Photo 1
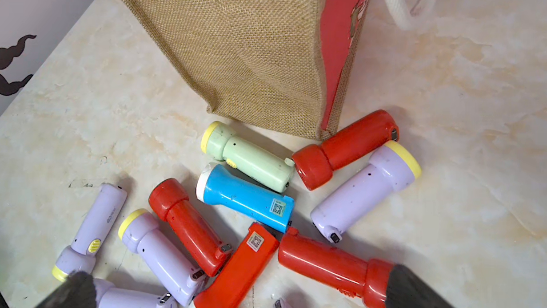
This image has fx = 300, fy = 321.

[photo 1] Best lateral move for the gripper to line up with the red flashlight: right.
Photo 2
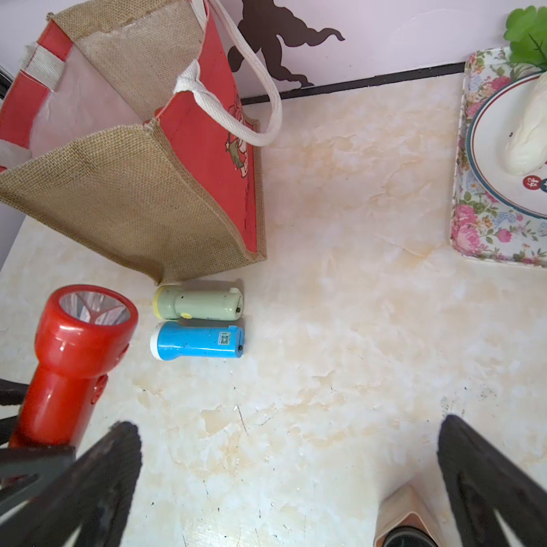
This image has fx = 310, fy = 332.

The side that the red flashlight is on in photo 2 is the left.
